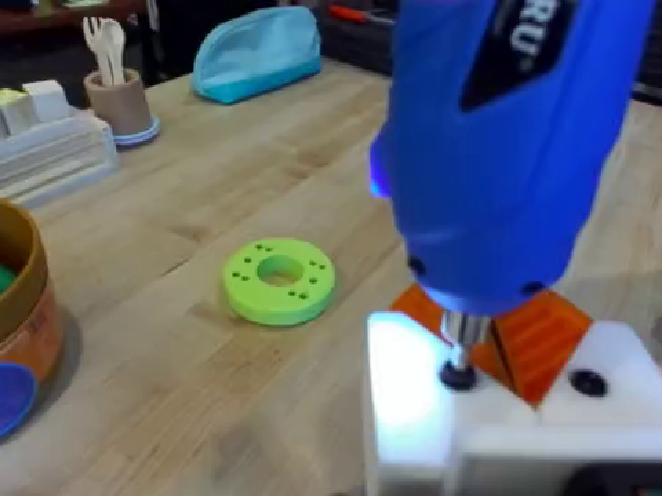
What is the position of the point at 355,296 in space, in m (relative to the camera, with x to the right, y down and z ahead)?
(0.020, 0.040, 0.410)

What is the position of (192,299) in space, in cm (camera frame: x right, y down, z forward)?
(-10.8, 4.1, 39.6)

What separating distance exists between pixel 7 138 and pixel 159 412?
31.9 cm

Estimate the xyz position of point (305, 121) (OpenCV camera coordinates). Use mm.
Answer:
(-33, -165, 661)

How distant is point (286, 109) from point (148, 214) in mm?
283

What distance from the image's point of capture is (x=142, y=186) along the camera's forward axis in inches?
20.35

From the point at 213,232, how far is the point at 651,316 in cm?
38.7

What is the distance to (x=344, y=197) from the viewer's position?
0.524 m

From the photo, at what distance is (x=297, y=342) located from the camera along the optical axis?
368 millimetres

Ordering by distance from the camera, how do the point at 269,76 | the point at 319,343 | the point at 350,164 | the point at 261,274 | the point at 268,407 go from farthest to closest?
the point at 269,76, the point at 350,164, the point at 261,274, the point at 319,343, the point at 268,407

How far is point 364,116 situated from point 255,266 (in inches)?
14.32

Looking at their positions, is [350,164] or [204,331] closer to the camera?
[204,331]

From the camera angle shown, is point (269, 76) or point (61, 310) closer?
point (61, 310)

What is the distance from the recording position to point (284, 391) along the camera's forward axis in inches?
13.16

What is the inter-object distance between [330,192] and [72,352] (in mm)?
286

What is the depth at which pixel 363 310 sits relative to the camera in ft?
1.304

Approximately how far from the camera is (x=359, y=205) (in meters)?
0.514

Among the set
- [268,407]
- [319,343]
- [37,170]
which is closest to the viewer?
[268,407]

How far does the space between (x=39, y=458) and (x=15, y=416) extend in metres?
0.027

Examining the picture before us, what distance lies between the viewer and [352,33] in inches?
31.71

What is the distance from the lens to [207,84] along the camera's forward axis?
2.197 feet

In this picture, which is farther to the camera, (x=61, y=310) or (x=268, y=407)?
(x=61, y=310)

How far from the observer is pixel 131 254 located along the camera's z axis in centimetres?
43.5
